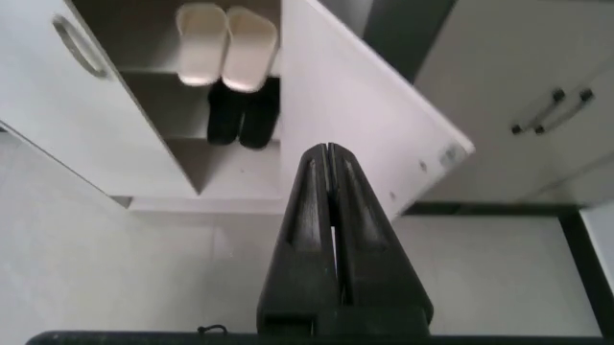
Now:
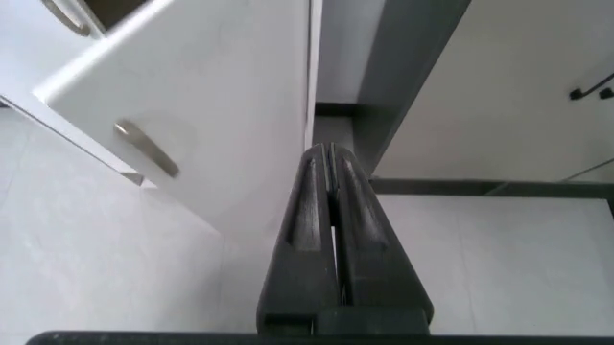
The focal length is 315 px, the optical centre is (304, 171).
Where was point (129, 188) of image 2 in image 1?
[117, 211]
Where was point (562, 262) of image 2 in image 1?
[525, 276]
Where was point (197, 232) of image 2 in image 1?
[184, 252]
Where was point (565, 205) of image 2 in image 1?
[525, 224]
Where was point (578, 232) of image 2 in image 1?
[538, 248]
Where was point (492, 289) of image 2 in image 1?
[463, 303]
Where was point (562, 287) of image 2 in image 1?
[525, 299]
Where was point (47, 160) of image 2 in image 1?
[34, 182]
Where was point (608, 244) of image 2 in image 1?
[563, 259]
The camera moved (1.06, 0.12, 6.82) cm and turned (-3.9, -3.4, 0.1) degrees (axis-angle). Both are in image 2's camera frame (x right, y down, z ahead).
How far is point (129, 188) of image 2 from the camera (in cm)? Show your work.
Same point in image 1: (117, 211)
Lens distortion: small
With the camera's turn undone = (117, 211) rotated by (3.9, 3.4, -0.1) degrees = (143, 189)
Shift in x = 143 - 129 = 14 px
Pixels from centre = 143 - 304 = -161 px
Depth = (focal length × move right - pixels from centre × move ahead) / shift = (315 × 1.06 - (-161) × 6.82) / 14 = (333.9 - (-1098.02)) / 14 = 1431.92 / 14 = 102.3 cm
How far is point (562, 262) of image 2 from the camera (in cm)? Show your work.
Same point in image 1: (525, 276)
Lens distortion: small
With the camera's turn undone = (525, 276) rotated by (3.9, 3.4, -0.1) degrees = (549, 256)
Shift in x = 549 - 562 = -13 px
Pixels from centre = 549 - 304 = 245 px
Depth = (focal length × move right - pixels from centre × move ahead) / shift = (315 × 1.06 - 245 × 6.82) / (-13) = (333.9 - 1670.9) / (-13) = -1337 / (-13) = 102.8 cm
